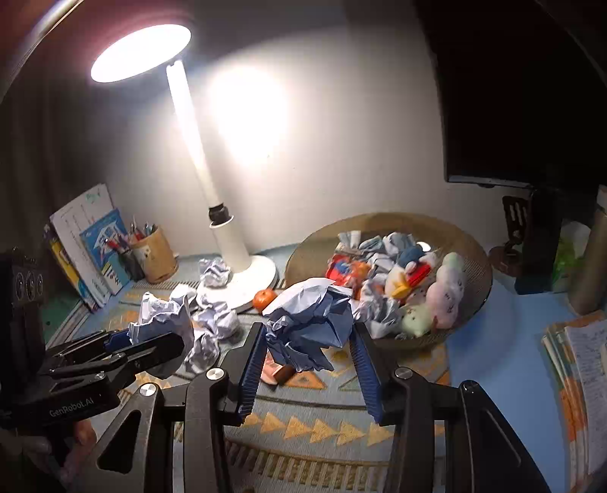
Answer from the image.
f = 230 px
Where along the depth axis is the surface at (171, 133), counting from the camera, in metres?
Around 0.367 m
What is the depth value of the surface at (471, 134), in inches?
Around 7.4 in
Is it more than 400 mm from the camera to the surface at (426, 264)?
No
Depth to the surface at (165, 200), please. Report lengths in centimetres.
Around 46.6 cm
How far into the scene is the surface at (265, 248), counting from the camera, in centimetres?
Around 48.2 cm
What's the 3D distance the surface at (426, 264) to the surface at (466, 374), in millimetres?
Around 137 mm
